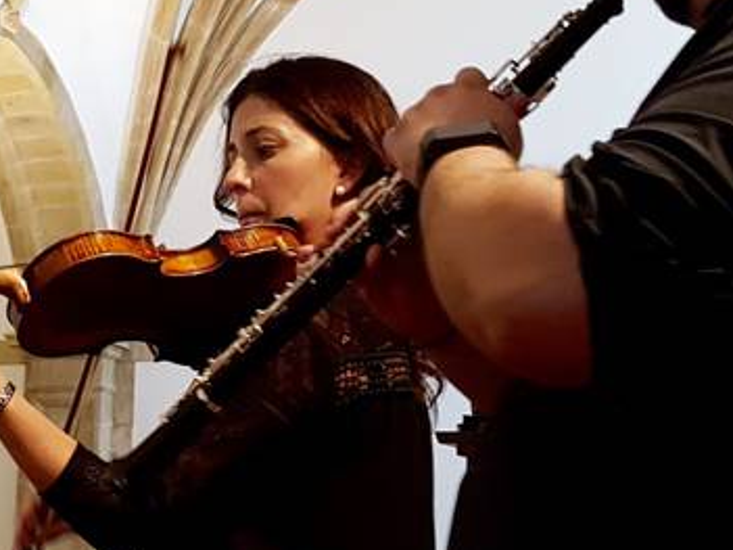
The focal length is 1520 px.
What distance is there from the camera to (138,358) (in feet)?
40.0

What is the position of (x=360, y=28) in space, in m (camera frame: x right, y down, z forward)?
(-0.06, -2.00, 12.38)

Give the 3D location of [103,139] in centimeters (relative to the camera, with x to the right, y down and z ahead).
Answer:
(-207, -107, 1178)

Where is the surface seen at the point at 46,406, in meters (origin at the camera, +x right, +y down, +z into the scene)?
(-2.47, 1.02, 11.55)

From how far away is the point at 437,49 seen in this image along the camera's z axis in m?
12.4

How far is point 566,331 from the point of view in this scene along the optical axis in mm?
1032

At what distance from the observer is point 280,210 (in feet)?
6.89

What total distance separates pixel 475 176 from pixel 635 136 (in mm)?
119

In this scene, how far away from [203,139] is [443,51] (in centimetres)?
206

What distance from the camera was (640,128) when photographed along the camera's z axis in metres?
1.07

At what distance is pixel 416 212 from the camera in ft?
4.48

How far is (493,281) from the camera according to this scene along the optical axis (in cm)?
105

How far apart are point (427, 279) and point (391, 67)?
36.3 feet

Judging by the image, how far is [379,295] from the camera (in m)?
1.47

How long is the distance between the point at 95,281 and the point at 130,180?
973 cm

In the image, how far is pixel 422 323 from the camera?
1.49m
